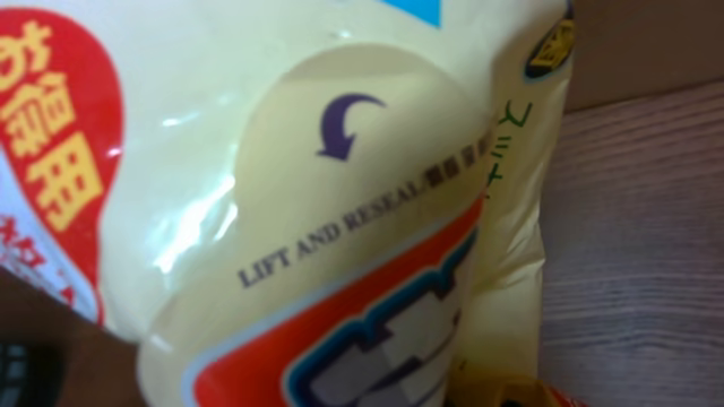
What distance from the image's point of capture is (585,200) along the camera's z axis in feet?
0.851

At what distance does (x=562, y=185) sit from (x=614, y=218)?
40mm

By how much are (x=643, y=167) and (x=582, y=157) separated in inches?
1.48

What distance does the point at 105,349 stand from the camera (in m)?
0.435

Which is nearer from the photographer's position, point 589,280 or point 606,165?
point 589,280

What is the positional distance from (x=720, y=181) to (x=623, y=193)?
0.050 metres

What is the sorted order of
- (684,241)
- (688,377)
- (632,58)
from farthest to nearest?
(632,58) > (684,241) > (688,377)

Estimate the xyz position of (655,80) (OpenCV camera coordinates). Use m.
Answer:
(0.213, -0.087, 0.261)

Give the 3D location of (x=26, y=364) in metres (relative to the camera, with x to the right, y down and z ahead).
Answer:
(-0.392, 0.192, 0.430)

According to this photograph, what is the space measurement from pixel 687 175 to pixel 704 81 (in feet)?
0.236

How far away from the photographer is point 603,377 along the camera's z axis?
219 millimetres

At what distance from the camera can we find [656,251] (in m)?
0.230

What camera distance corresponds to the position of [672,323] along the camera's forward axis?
0.701 feet

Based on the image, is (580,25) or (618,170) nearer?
(580,25)

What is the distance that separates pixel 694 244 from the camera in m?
0.223

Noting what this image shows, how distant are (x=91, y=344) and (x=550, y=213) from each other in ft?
1.758

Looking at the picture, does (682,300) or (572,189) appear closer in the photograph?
(682,300)

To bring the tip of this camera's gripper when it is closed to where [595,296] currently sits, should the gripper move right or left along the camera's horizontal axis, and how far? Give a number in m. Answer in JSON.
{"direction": "right", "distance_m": 0.154}

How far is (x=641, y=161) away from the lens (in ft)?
0.828

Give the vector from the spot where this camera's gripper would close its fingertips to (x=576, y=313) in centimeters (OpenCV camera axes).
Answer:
(14.2, 3.8, 14.2)

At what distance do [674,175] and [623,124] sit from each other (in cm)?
4.9

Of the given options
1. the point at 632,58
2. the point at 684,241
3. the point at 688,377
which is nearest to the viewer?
the point at 688,377

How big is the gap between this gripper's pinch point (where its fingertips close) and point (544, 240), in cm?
21.4

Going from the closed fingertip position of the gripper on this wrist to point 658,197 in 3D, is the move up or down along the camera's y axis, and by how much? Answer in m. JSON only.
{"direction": "up", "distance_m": 0.038}

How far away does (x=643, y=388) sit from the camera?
8.24 inches

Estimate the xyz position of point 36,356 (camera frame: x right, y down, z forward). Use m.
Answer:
(-0.396, 0.191, 0.448)

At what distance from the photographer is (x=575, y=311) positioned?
0.779 ft
